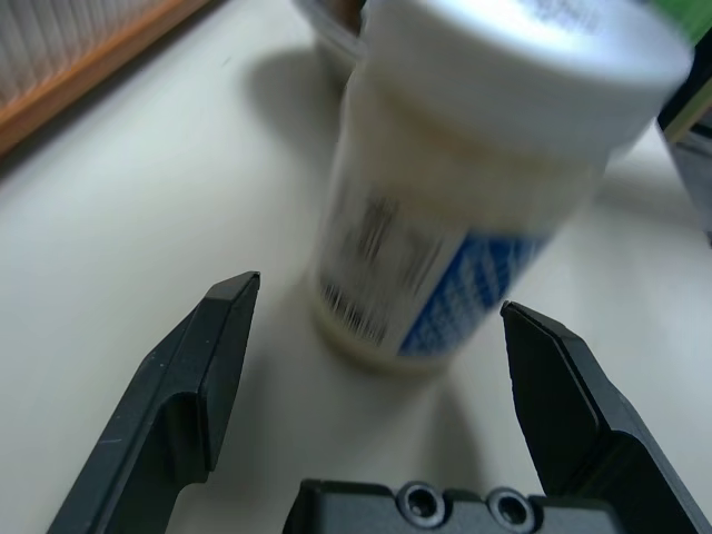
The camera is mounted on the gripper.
<question>Given the surface at (x=88, y=89) and the surface at (x=365, y=317), return the one farther from the camera.</question>
<answer>The surface at (x=88, y=89).</answer>
<question>Given the surface at (x=443, y=278) and the surface at (x=158, y=466), return the one farther from the camera.</question>
<answer>The surface at (x=443, y=278).</answer>
<question>Given the surface at (x=338, y=223) and the surface at (x=652, y=458), return the one farther from the camera.</question>
<answer>The surface at (x=338, y=223).</answer>
<question>Tell me the distance from the viewpoint to the surface at (x=445, y=158). No need to be exact.</question>
<answer>3 in.</answer>
